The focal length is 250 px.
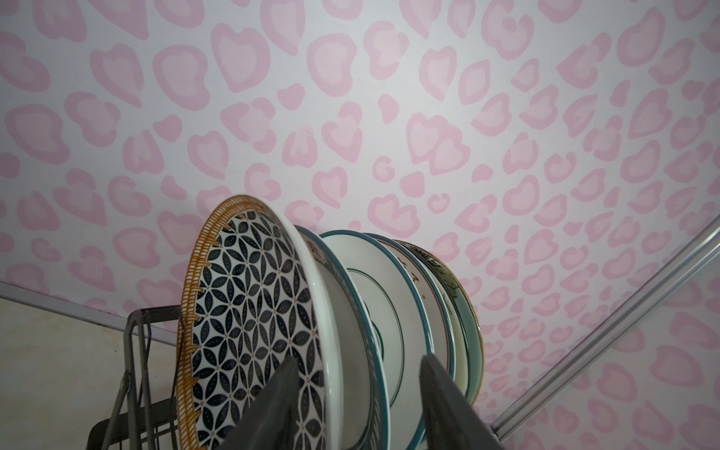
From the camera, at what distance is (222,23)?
316 millimetres

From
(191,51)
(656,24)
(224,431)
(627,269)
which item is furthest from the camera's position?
(627,269)

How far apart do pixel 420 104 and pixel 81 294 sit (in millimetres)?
637

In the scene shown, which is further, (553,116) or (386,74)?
(553,116)

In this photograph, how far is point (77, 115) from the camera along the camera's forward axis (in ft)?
1.09

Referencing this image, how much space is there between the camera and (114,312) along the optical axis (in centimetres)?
45.1

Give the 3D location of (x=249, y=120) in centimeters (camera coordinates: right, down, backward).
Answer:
(-15.4, -14.2, -36.1)

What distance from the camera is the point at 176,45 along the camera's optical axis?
318mm

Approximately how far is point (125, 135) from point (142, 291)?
9.87 inches

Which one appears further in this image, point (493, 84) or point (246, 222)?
point (493, 84)

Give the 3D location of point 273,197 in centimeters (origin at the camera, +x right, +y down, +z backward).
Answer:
(-13.5, -4.4, -40.8)

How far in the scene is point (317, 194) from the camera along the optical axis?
416 mm

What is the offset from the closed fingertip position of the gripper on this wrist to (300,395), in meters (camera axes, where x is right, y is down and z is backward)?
(-0.029, 0.029, -0.033)

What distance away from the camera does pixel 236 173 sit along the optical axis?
0.39 metres

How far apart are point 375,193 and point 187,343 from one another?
314mm

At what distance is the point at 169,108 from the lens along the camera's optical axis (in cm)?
34.3

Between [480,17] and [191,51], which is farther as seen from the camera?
[480,17]

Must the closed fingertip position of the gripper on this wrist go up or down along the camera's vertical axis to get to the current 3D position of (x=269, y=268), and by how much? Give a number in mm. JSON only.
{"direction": "up", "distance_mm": 24}

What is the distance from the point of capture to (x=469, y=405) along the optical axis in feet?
0.23

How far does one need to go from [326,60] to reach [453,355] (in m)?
0.36

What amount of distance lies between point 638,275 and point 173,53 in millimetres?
950

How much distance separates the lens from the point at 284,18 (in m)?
0.32

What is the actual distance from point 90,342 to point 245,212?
0.44 meters

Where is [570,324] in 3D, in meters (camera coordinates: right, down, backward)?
(0.510, 0.219, -0.600)

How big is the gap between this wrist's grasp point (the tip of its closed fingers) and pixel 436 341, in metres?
0.14

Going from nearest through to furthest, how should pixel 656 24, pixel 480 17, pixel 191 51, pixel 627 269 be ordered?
pixel 191 51 → pixel 480 17 → pixel 656 24 → pixel 627 269

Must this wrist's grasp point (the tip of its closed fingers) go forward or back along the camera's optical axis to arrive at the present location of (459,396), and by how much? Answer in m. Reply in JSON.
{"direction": "back", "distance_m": 0.023}
